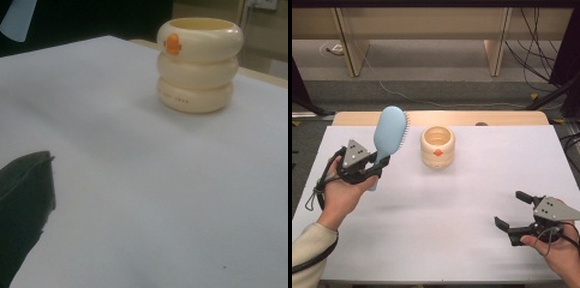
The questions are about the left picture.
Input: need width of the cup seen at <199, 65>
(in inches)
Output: 3.8 inches
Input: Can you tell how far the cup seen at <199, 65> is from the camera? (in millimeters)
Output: 294 millimeters
